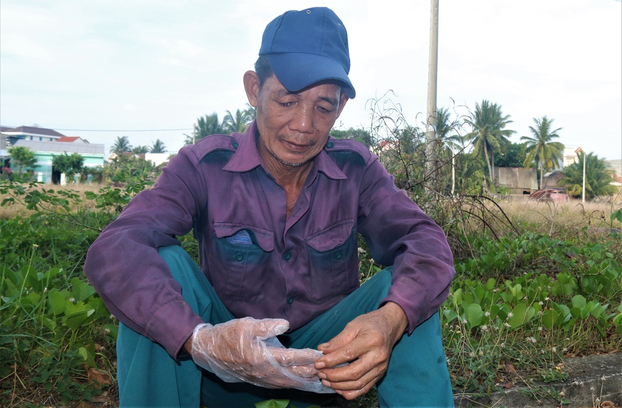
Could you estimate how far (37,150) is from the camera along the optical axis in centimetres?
4844

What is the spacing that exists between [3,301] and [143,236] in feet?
4.23

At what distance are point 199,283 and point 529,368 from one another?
5.24ft

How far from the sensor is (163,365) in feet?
4.28

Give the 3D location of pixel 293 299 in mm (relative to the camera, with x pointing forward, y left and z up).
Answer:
(1746, 61, -338)

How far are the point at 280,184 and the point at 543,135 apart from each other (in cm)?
5926

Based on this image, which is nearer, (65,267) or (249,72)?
(249,72)

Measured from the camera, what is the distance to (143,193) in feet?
5.12

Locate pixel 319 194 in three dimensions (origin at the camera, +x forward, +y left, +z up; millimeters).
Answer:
(1862, -32, 34)

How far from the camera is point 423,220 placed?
1673 mm

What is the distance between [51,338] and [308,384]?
52.8 inches

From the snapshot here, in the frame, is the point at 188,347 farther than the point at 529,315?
No

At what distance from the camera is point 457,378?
208 cm

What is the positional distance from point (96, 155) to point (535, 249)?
5245 cm

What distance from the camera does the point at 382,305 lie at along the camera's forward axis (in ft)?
4.72

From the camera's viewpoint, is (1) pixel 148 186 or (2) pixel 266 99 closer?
(2) pixel 266 99

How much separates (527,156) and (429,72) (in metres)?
52.2

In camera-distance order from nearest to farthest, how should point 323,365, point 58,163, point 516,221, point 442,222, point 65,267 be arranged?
point 323,365 → point 65,267 → point 442,222 → point 516,221 → point 58,163

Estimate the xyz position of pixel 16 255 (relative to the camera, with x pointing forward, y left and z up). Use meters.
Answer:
(3.21, 1.92, -0.34)

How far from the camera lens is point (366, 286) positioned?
157 cm

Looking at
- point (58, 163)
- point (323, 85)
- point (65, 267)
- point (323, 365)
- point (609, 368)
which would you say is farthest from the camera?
point (58, 163)

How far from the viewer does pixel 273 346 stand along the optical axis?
4.14 ft

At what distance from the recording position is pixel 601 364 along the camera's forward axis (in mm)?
2391
